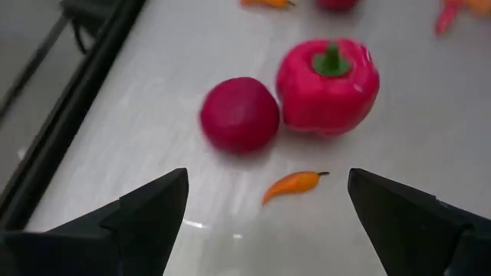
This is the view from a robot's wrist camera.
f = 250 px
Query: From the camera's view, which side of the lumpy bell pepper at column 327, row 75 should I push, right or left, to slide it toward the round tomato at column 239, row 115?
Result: right
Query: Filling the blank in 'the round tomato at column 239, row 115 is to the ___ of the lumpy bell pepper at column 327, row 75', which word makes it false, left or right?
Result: right
